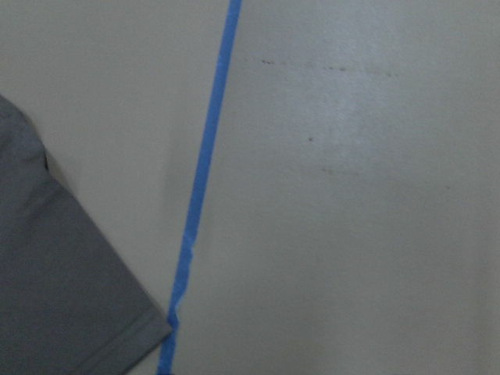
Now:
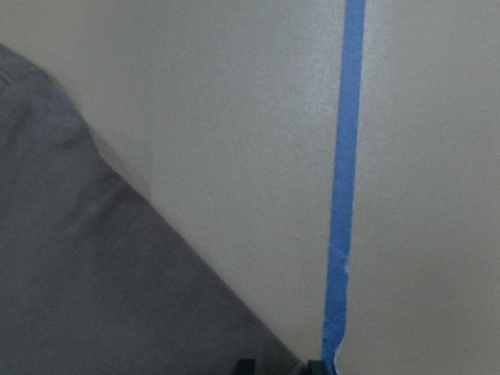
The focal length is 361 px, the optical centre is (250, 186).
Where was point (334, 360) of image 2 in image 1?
[176, 307]
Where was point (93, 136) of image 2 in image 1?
[47, 155]
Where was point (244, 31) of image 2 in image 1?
[149, 91]
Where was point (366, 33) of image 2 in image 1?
[227, 96]
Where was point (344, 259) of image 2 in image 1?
[191, 243]
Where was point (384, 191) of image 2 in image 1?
[223, 202]
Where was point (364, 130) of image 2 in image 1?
[216, 161]
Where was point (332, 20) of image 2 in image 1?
[206, 86]
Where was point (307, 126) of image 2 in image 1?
[180, 156]
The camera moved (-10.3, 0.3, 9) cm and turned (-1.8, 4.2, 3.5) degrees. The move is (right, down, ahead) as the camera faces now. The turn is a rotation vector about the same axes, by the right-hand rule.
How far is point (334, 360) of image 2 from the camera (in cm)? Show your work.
Same point in image 1: (176, 307)
Lens distortion: small
With the camera's turn undone = (176, 307) rotated by (1.8, -4.2, -3.5) degrees = (156, 302)
Disparity in x = 156 - 334 = -178 px
Pixels from centre = 156 - 250 = -94 px
Depth = (focal length * move right - pixels from centre * move ahead) / disparity = (361 * (-10.3) - (-94) * 9) / (-178) = (-3718.3 - (-846)) / (-178) = -2872.3 / (-178) = 16.1 cm
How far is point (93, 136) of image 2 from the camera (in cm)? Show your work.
Same point in image 1: (47, 155)
Lens distortion: small
With the camera's turn undone = (47, 155) rotated by (1.8, -4.2, -3.5) degrees = (8, 156)
Disparity in x = 8 - 93 = -85 px
Pixels from centre = 8 - 250 = -242 px
Depth = (focal length * move right - pixels from centre * move ahead) / disparity = (361 * (-10.3) - (-242) * 9) / (-85) = (-3718.3 - (-2178)) / (-85) = -1540.3 / (-85) = 18.1 cm
